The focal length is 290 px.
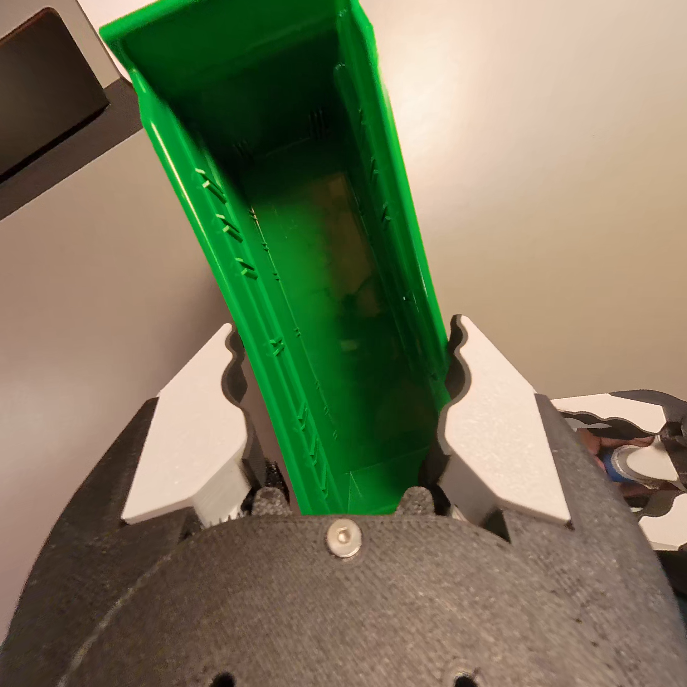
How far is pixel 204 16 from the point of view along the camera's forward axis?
4.34 inches

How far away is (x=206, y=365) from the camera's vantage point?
97 mm

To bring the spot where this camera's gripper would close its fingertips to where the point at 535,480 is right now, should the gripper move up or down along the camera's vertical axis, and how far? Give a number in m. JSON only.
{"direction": "down", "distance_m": 0.046}

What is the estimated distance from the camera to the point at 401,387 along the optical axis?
0.710 ft

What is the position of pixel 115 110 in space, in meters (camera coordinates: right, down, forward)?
(-0.226, -0.232, 0.287)

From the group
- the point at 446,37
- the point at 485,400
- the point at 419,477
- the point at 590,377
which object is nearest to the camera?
the point at 485,400

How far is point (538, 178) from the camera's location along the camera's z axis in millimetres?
289

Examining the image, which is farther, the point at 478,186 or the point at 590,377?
the point at 590,377

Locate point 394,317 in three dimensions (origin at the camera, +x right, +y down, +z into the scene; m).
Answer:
(0.037, -0.019, 0.207)

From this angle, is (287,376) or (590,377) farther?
(590,377)

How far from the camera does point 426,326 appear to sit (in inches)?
5.78

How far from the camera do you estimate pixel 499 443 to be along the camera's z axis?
0.071m

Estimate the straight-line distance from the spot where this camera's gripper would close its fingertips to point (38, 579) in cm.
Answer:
12.9

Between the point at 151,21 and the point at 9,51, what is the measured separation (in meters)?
0.349

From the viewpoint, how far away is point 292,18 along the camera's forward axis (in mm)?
122

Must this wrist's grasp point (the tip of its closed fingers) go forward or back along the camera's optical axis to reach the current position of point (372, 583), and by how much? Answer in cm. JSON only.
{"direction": "back", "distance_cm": 10.7}

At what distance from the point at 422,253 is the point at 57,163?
0.395 metres

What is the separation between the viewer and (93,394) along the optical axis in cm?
33.3

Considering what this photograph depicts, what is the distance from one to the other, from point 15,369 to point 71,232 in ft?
0.568

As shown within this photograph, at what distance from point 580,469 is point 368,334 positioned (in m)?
0.155

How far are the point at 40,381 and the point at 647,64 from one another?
0.707m

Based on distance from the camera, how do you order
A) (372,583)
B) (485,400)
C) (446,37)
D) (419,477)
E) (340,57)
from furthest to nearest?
1. (446,37)
2. (419,477)
3. (340,57)
4. (485,400)
5. (372,583)

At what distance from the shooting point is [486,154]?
286 millimetres

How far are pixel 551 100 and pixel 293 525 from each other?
407 millimetres

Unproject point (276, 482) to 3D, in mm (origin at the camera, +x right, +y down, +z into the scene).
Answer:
(-79, 164, 340)

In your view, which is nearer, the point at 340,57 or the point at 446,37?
the point at 340,57

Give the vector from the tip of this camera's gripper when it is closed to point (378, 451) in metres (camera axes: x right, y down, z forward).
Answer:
(0.027, 0.101, 0.073)
